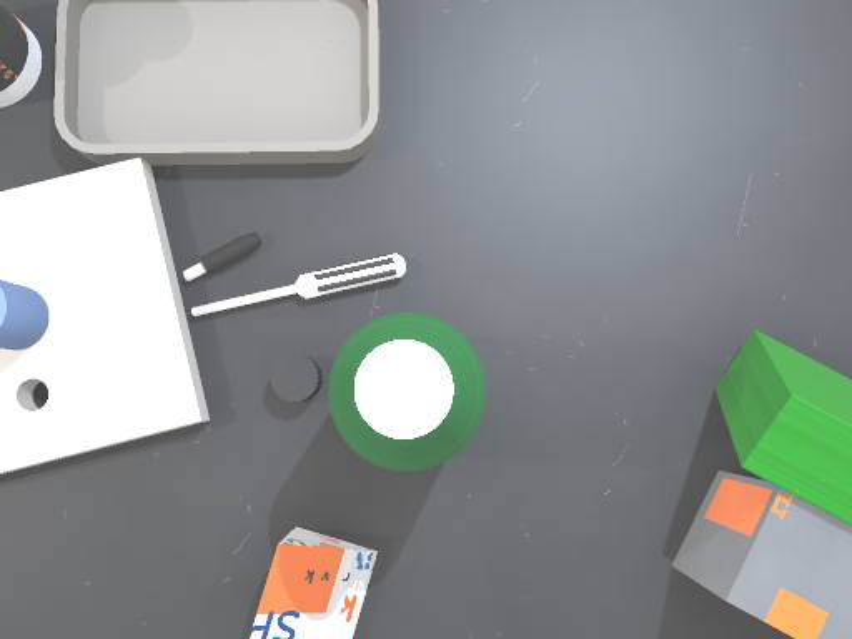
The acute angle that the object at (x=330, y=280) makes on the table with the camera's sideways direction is 13°.
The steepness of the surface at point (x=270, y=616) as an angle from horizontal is 52°.
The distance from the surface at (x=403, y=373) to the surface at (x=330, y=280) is 155 millimetres.
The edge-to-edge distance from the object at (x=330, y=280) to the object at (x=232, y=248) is 13 millimetres.
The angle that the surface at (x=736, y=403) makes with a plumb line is 0°.
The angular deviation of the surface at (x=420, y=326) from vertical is 26°.
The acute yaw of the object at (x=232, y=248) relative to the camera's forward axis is 61°.
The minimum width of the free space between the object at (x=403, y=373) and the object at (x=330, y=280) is 27 millimetres.
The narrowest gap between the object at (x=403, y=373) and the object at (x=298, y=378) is 15 millimetres.
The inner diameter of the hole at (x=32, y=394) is 15 millimetres.
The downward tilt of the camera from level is 84°.
